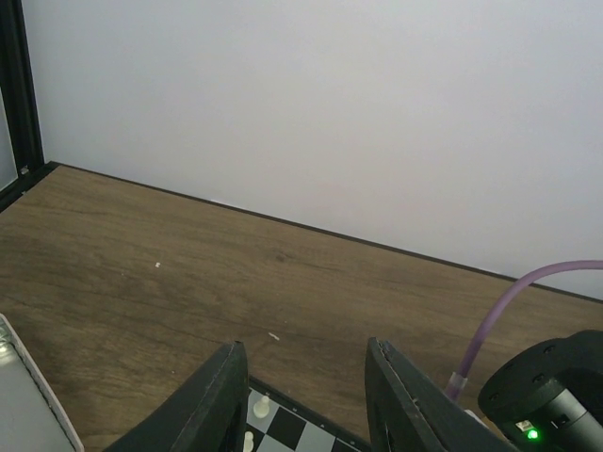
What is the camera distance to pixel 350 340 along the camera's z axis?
486 mm

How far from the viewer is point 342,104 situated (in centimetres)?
55.4

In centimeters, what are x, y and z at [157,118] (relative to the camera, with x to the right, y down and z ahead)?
(-23.0, -17.3, 57.2)

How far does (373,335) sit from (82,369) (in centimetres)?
34.4

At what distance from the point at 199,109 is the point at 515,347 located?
610 mm

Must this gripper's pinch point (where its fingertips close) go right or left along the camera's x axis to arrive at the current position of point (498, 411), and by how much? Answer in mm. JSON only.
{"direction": "right", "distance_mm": 91}

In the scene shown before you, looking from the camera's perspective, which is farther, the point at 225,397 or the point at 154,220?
the point at 154,220

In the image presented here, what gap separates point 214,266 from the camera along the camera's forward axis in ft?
1.701

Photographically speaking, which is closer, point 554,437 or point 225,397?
point 225,397

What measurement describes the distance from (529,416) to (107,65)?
61.8 cm

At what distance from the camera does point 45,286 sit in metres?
0.416

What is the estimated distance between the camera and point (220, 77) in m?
0.534

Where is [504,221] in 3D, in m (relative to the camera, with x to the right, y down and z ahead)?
(0.367, -0.014, 0.675)

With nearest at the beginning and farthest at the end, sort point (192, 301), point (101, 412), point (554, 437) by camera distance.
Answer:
point (554, 437)
point (101, 412)
point (192, 301)

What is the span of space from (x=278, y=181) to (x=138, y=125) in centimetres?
23.9

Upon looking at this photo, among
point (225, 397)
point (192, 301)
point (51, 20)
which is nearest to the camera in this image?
point (225, 397)

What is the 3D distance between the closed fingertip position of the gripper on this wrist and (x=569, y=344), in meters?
0.149

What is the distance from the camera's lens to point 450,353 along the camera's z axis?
20.37 inches

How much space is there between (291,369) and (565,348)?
309 millimetres

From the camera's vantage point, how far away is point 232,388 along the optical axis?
7.7 cm

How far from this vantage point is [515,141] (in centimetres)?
58.2

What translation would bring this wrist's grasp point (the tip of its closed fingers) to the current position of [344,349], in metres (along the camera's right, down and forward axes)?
(0.049, 0.119, 0.375)

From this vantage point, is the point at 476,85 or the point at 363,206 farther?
the point at 363,206

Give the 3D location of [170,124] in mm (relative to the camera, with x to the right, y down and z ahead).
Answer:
(-213, -164, 577)

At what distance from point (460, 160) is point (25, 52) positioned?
66.7cm

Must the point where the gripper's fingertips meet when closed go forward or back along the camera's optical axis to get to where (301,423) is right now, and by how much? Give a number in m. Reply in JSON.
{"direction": "forward", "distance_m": 0.269}

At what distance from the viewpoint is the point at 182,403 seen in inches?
2.43
